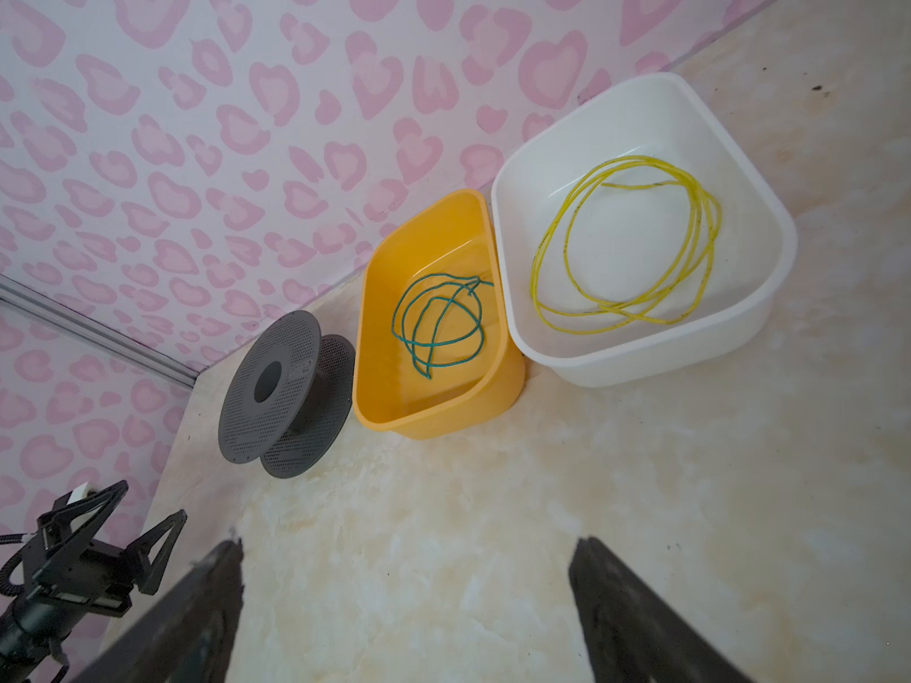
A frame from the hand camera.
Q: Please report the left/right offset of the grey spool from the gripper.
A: left 13.2 centimetres
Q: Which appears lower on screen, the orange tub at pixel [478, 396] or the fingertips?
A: the fingertips
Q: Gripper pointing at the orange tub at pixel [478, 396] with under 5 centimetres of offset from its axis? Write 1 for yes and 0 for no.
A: 0
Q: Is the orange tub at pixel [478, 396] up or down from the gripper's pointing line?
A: down
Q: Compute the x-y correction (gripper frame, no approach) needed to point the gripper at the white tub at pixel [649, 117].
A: right 22.0 centimetres and up 10.3 centimetres
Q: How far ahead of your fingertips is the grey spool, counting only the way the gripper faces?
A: about 31.5 centimetres
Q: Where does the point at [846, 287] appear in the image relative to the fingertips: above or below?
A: above
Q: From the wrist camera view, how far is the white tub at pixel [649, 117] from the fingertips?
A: about 40.4 centimetres
